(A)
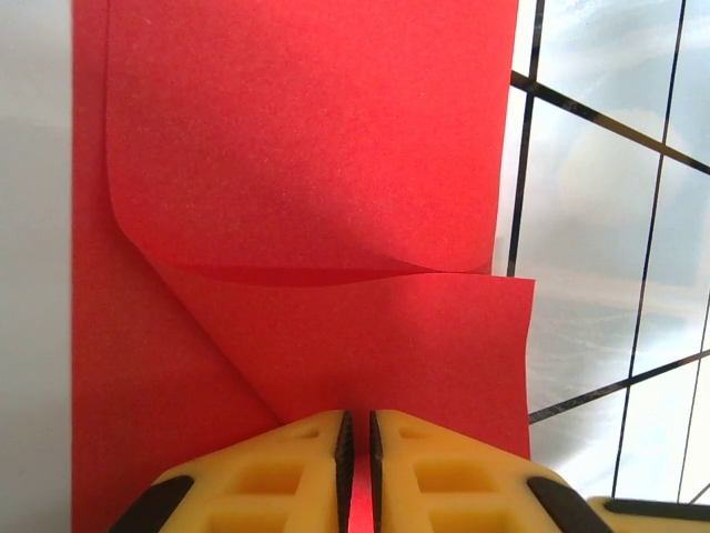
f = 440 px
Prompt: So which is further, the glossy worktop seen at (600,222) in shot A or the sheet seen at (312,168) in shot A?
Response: The glossy worktop

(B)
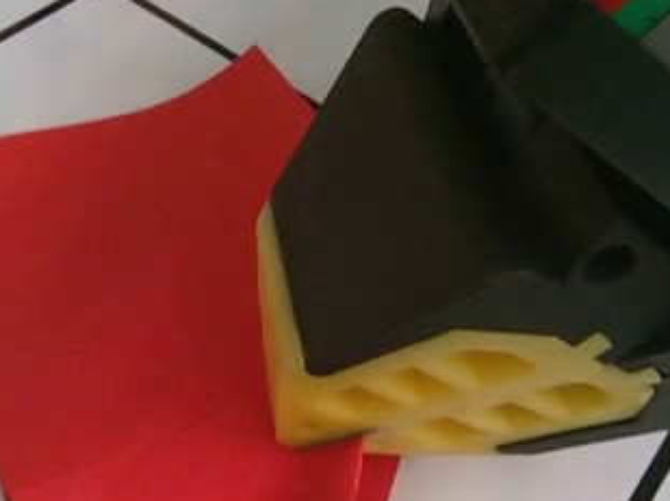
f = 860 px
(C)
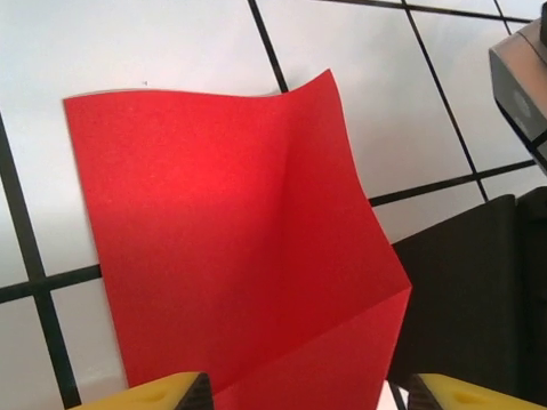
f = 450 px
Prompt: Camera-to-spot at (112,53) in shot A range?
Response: Roughly 61 millimetres

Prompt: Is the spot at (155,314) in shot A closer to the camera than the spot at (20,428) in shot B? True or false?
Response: True

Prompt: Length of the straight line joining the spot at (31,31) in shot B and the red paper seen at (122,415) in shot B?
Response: Roughly 128 millimetres

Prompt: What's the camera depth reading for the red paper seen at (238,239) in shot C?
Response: Roughly 151 millimetres

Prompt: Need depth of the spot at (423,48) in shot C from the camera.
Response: Roughly 241 millimetres

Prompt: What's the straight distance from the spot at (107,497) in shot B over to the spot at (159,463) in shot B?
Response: Roughly 12 millimetres

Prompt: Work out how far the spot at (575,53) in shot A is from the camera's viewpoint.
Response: Roughly 132 millimetres

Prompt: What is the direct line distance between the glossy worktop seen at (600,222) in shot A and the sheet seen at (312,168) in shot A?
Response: Roughly 120 millimetres

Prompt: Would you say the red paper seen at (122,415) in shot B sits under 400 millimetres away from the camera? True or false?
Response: True

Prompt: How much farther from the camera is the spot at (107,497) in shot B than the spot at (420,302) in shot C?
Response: 39 millimetres

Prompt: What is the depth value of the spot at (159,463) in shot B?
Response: Roughly 164 millimetres

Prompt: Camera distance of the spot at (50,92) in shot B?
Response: Roughly 227 millimetres

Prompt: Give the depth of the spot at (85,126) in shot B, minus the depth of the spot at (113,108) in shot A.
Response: 159 millimetres

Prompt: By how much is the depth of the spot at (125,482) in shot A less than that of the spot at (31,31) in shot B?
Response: 172 millimetres

